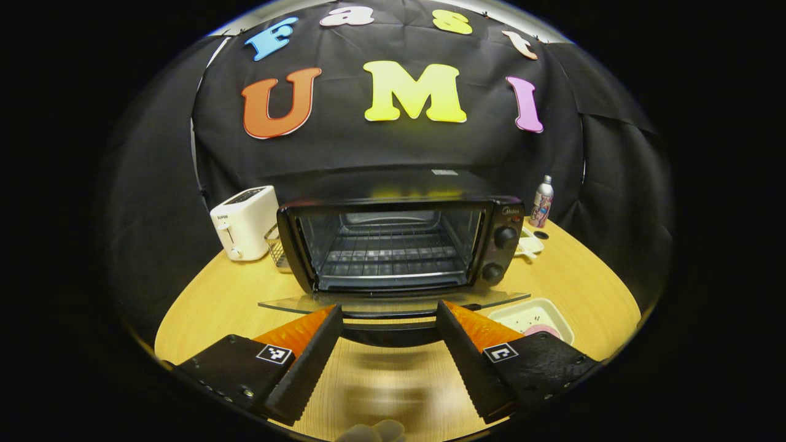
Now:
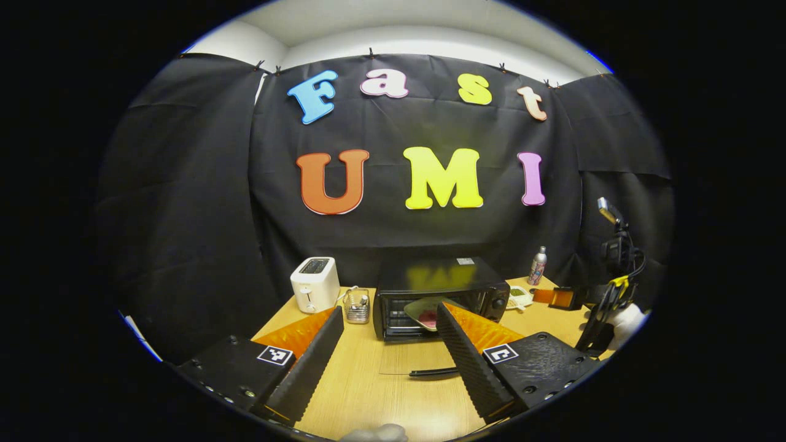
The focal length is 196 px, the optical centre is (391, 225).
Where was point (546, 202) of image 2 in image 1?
[544, 132]
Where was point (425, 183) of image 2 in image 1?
[391, 93]
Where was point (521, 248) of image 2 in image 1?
[517, 181]
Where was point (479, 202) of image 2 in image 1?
[461, 117]
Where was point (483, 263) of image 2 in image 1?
[472, 175]
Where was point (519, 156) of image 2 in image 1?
[509, 79]
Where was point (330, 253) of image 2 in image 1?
[271, 182]
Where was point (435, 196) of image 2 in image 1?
[403, 107]
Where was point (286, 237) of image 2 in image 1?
[228, 174]
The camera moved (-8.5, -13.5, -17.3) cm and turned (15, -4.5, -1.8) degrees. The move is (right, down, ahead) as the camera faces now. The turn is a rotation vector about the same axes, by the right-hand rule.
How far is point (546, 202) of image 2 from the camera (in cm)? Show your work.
Same point in image 1: (544, 132)
Lens distortion: too large to triangulate
Estimated depth ≈ 74.5 cm
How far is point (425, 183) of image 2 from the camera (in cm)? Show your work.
Same point in image 1: (391, 93)
Lens distortion: too large to triangulate
Estimated depth ≈ 77.2 cm
